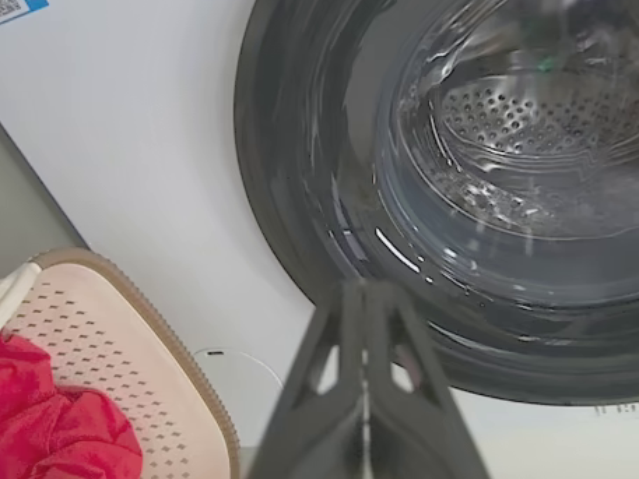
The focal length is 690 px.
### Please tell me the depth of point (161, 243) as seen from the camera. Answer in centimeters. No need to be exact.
Point (161, 243) sits about 63 centimeters away.

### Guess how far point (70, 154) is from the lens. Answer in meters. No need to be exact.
Maybe 0.60 meters.

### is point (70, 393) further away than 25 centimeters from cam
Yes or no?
Yes

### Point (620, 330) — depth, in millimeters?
574 millimeters or so.

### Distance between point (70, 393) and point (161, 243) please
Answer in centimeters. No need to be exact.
Somewhere around 15 centimeters.

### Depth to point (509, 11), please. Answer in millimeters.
Point (509, 11) sits about 476 millimeters away.

